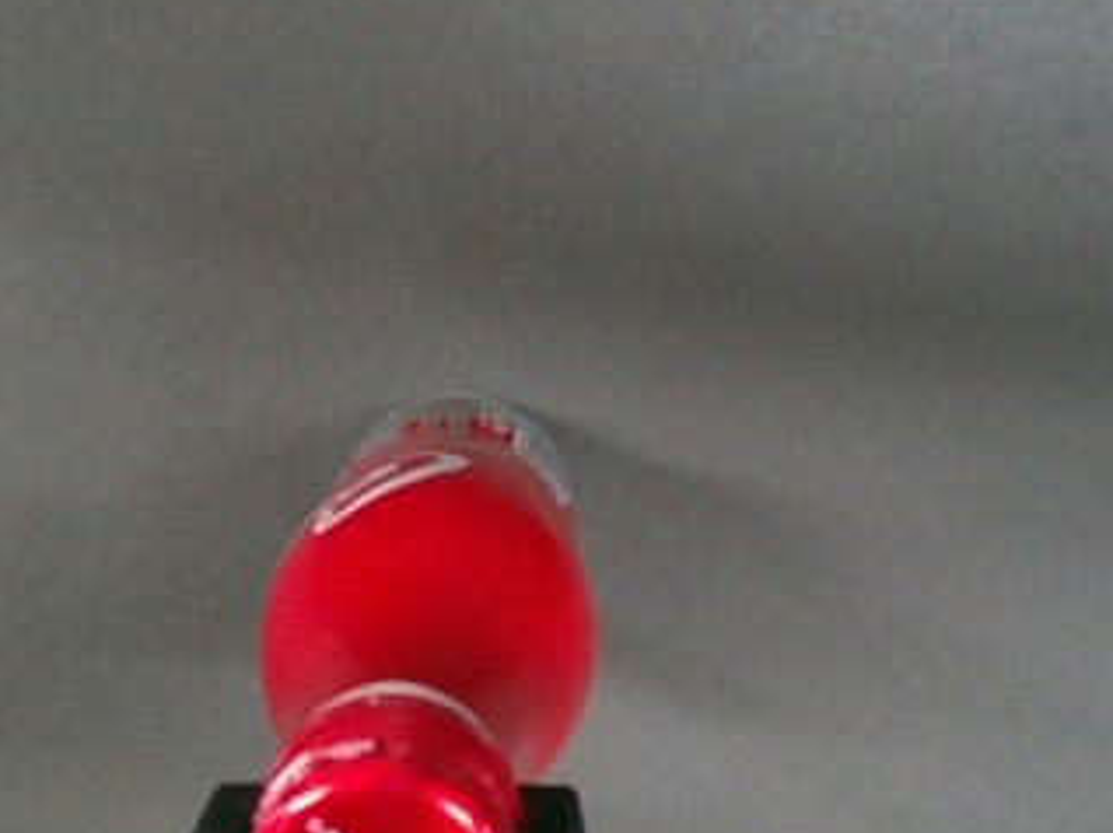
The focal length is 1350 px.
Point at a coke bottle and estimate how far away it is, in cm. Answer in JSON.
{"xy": [425, 642], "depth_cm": 17.0}
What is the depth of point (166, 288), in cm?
30.7
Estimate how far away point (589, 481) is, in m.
0.312
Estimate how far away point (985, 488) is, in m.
0.311
